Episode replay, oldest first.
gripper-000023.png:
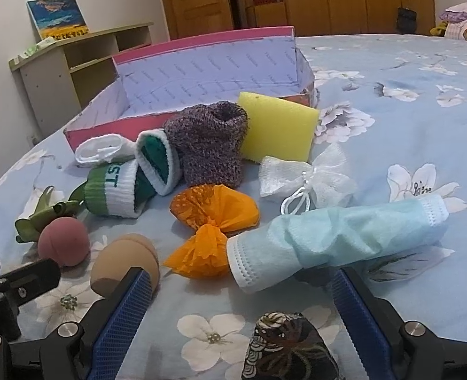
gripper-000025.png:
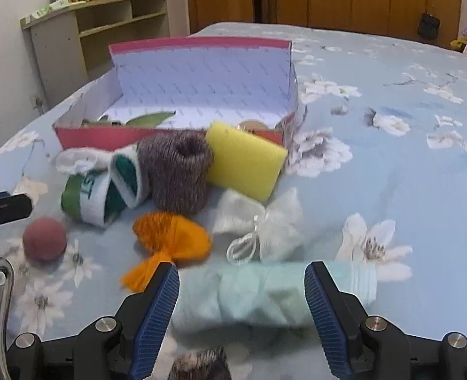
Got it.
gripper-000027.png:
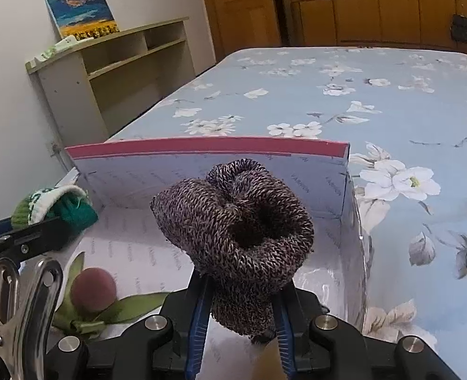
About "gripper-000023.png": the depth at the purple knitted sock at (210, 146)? 0.213 m.
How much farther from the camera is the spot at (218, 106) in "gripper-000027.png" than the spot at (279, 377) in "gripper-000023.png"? 0.502 m.
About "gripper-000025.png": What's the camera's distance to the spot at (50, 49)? 1.173 m.
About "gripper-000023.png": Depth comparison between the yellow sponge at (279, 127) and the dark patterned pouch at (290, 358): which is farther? The yellow sponge.
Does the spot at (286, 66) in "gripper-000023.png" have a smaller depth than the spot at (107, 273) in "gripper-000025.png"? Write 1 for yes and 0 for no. 0
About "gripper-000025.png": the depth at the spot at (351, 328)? 0.071 m.
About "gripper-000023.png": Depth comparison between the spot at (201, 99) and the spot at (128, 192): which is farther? The spot at (201, 99).
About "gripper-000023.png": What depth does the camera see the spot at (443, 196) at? 0.171 m.
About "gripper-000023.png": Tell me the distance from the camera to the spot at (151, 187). 0.240 m.
